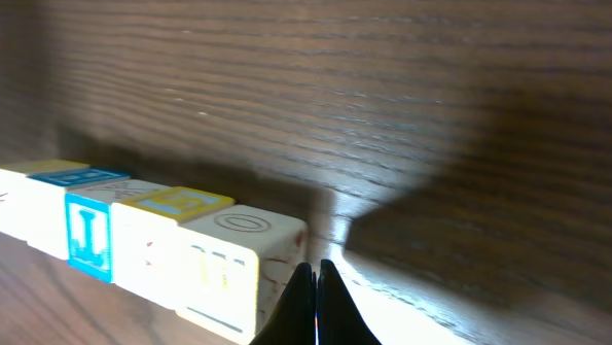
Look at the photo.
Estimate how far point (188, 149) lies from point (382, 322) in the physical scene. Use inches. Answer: 4 inches.
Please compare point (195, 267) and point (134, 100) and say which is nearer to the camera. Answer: Point (195, 267).
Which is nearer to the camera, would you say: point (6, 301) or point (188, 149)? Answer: Point (188, 149).
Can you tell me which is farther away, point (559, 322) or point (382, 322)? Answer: Point (382, 322).
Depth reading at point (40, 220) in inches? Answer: 5 inches.
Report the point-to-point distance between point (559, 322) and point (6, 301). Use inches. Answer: 12 inches.
